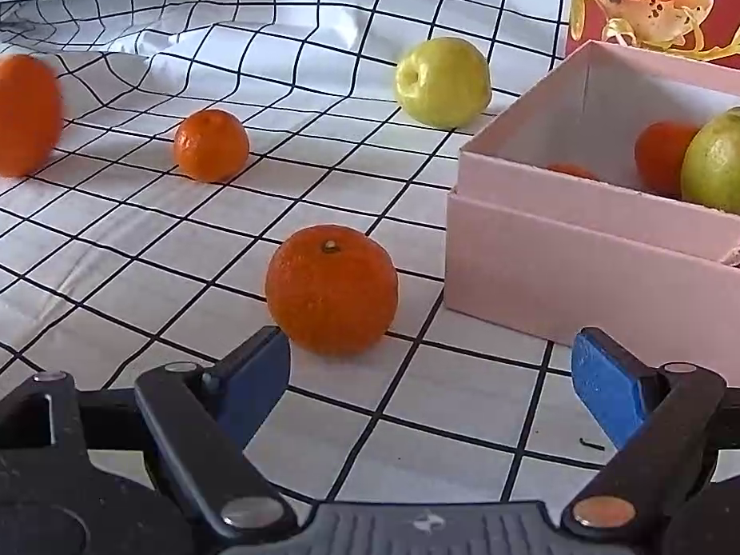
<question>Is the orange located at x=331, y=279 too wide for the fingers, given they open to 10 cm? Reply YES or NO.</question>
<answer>NO</answer>
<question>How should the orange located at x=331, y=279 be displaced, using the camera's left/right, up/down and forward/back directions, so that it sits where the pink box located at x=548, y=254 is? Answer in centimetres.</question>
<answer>7.2 to the right, 0.7 up and 0.6 forward</answer>
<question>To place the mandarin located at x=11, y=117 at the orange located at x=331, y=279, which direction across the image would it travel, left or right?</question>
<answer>right</answer>
